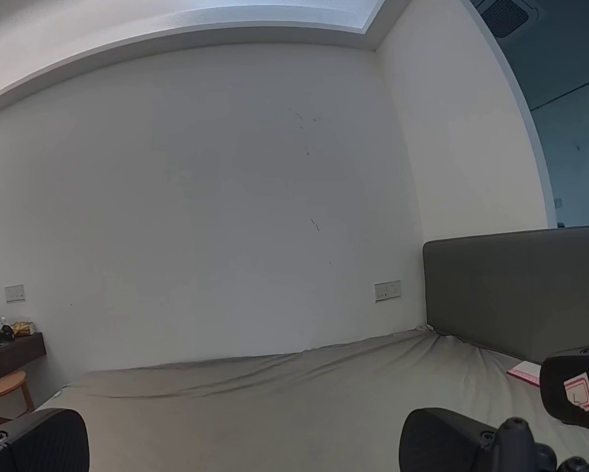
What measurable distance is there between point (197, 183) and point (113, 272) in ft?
2.105

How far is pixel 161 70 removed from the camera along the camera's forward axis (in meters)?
1.364

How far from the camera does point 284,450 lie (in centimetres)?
57.4

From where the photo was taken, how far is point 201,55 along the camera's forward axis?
1.428 m

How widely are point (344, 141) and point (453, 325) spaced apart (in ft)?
3.825

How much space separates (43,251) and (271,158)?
1.398 m

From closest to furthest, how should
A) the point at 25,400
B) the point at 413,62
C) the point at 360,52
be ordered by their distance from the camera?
1. the point at 25,400
2. the point at 413,62
3. the point at 360,52

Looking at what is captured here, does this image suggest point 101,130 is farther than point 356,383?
Yes

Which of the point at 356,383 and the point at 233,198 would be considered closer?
the point at 356,383

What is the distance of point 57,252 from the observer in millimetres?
1127

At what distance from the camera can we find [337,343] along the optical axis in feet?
4.676

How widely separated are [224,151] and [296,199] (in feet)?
1.492

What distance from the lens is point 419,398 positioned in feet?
2.503

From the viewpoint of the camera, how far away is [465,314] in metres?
1.200

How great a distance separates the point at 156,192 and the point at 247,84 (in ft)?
2.667

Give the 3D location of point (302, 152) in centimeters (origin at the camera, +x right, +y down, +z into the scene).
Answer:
(5.2, -45.7, 149.1)

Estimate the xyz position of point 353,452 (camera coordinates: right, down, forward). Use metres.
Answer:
(0.175, 0.531, 0.547)

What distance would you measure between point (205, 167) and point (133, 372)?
44.55 inches

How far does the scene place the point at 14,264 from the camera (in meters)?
1.040

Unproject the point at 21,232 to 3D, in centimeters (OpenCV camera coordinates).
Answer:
(-157.7, -9.3, 107.3)

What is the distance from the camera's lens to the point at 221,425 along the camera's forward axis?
0.698m

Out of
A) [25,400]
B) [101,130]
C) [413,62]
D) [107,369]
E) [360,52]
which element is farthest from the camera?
[360,52]
